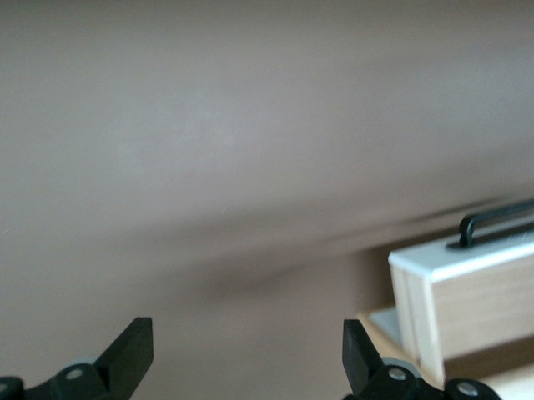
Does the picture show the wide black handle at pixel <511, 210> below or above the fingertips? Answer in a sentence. The wide black handle at pixel <511, 210> appears above the fingertips in the picture.
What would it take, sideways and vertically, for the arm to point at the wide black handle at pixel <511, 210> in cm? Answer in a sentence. The end effector points straight at the wide black handle at pixel <511, 210> after shifting 29.5 cm to the right and 3.5 cm up.
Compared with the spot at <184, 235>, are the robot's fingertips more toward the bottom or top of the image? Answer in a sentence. The robot's fingertips are nearer the bottom of the image than the spot at <184, 235>.
